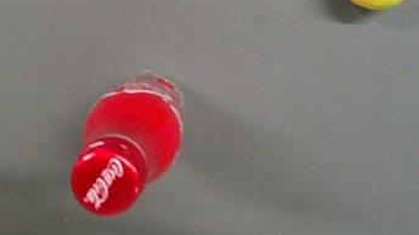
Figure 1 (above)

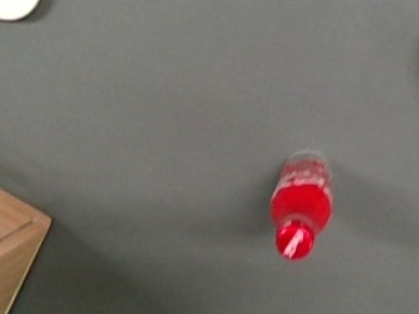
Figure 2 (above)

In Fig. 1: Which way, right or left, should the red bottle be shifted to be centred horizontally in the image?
right
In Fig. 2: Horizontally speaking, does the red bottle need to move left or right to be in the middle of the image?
left
